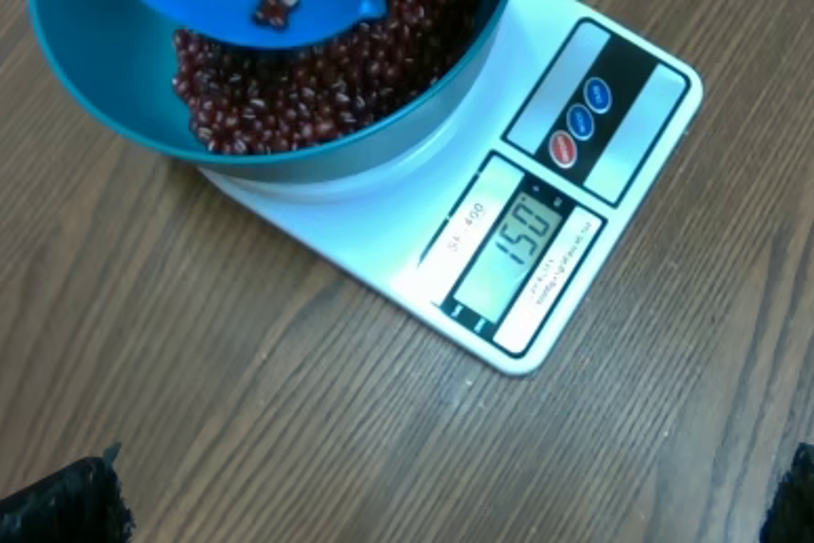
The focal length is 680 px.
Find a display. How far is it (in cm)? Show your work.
Pixel: (525, 231)
Edges: (475, 309), (540, 205)
Size in the image = √((540 - 475)² + (309 - 205)²) = 123 px
Real size ≈ 5.0 cm
Distance from the camera = focal length · real size / size in the image = 680 · 5.0 / 123 = 27.6 cm
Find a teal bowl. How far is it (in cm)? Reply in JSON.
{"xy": [105, 36], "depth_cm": 24.8}
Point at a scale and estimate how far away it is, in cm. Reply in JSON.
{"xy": [473, 227], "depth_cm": 27.7}
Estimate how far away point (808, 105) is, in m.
0.297
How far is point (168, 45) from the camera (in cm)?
27.6
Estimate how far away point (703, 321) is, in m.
0.277
